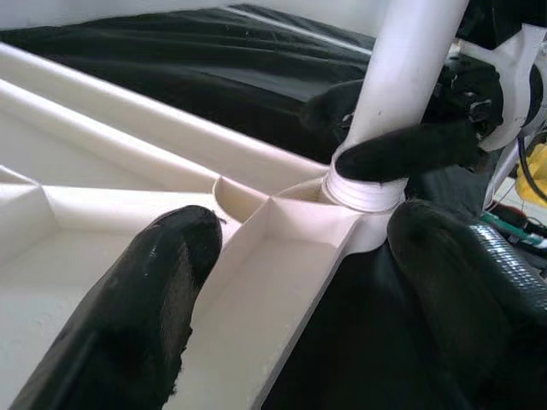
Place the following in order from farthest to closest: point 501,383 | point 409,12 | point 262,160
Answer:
point 262,160 → point 409,12 → point 501,383

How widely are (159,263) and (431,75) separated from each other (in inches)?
7.09

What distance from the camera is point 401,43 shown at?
18.0 centimetres

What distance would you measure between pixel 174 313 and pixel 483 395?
6.1 cm

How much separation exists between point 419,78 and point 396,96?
0.01 m

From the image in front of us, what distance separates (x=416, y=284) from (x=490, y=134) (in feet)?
0.56

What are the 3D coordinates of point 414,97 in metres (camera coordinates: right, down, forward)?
(0.077, -0.060, 0.190)

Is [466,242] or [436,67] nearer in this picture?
[466,242]

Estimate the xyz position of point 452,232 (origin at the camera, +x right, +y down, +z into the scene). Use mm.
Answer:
(38, 6, 74)

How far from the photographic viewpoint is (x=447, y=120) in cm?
20.9

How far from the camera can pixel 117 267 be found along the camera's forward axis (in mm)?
66

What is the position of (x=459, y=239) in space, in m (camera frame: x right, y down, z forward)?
(0.038, 0.007, 0.072)

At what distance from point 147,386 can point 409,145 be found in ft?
0.58

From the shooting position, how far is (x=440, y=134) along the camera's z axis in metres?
0.19

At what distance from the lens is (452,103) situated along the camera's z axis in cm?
20.6

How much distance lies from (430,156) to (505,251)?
0.14 metres

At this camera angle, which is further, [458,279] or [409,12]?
[409,12]

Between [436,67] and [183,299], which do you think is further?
[436,67]

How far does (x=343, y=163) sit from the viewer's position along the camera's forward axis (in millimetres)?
206

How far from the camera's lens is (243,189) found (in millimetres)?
221

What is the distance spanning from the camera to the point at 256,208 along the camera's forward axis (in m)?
0.22

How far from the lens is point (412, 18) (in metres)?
0.17

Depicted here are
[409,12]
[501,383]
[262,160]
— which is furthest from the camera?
[262,160]
